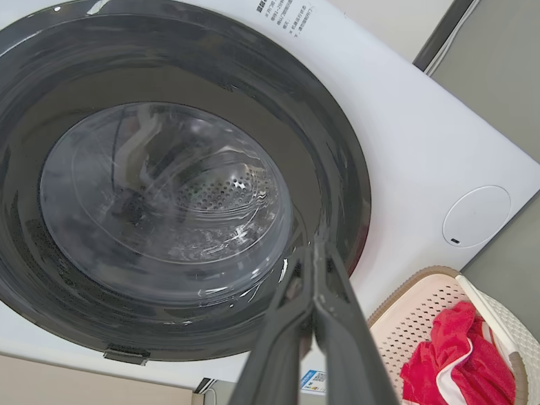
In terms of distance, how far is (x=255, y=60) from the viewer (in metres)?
0.317

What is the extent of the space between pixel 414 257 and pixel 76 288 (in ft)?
1.572

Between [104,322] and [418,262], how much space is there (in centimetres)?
46.9

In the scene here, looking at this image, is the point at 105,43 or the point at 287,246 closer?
the point at 105,43

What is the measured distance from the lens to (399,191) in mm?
418

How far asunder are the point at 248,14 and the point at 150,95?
121 millimetres

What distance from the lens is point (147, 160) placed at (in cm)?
43.1

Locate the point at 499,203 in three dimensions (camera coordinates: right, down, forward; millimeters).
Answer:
(318, 2, 436)

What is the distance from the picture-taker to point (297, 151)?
14.31 inches

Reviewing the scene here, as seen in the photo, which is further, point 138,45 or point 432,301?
point 432,301

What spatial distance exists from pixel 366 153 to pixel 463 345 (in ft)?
0.838

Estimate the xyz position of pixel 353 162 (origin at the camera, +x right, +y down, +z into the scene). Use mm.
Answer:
(95, -44, 375)

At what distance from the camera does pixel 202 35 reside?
30.8cm

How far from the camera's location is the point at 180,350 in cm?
54.3

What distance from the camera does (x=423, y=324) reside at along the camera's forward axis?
0.449m

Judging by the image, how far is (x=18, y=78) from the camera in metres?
0.322

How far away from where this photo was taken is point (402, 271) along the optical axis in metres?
0.492

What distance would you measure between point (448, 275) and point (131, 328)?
455 mm

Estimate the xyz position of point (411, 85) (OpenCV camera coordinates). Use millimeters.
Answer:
(150, -124, 343)

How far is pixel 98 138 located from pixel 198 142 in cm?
10.6

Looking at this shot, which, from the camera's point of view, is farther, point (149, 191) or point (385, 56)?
point (149, 191)
